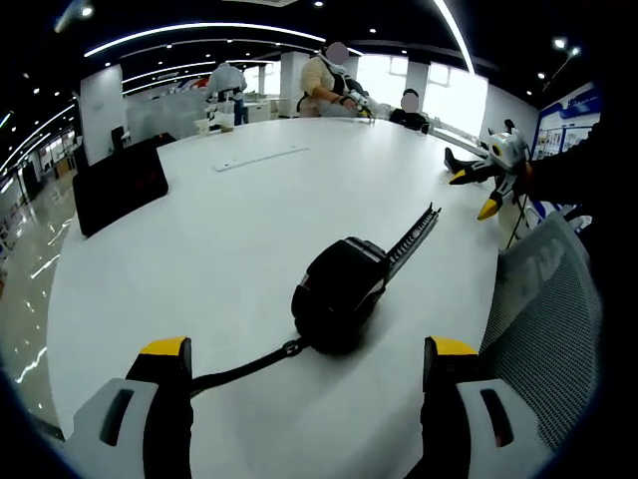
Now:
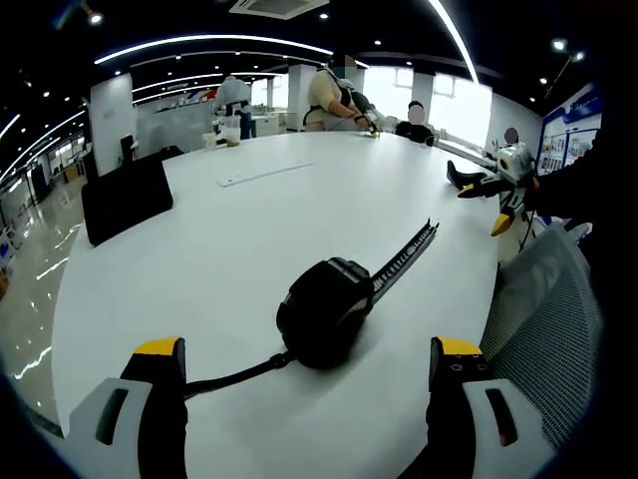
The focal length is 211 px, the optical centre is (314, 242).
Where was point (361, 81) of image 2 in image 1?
[354, 68]
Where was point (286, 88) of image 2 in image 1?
[278, 75]
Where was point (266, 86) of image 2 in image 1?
[258, 73]
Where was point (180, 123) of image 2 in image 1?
[171, 111]
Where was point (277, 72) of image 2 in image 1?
[269, 59]
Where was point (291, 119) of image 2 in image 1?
[283, 106]
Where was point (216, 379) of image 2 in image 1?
[224, 372]
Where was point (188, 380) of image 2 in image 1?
[194, 375]
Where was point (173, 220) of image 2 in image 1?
[169, 207]
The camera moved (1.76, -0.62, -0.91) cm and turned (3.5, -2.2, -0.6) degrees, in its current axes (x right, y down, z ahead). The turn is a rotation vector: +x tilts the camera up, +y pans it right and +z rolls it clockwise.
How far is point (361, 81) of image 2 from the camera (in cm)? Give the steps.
Same point in image 1: (354, 68)
Lens distortion: too large to triangulate
Depth ≈ 467.0 cm
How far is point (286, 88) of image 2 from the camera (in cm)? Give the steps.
Same point in image 1: (278, 75)
Lens distortion: too large to triangulate
Depth ≈ 510.1 cm
